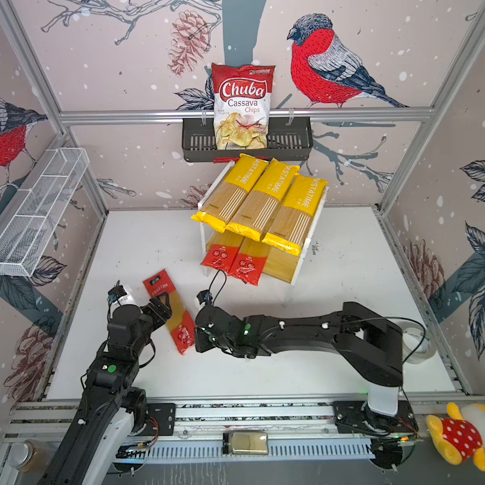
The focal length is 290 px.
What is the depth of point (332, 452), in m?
0.705
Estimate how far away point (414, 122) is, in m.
0.990
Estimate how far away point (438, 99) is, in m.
0.904
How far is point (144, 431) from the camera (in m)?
0.725
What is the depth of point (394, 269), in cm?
104.9
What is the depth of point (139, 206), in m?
1.261
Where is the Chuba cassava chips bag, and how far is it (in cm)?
(241, 93), 85.5 cm
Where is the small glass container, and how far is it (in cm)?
(235, 443), 68.0 cm
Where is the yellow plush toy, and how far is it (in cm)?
(471, 432), 67.7 cm
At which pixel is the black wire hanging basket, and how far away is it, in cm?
(289, 138), 96.0 cm
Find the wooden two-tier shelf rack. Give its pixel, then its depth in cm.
(202, 199), 75.9 cm
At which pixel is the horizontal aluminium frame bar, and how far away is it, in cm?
(358, 116), 96.1 cm
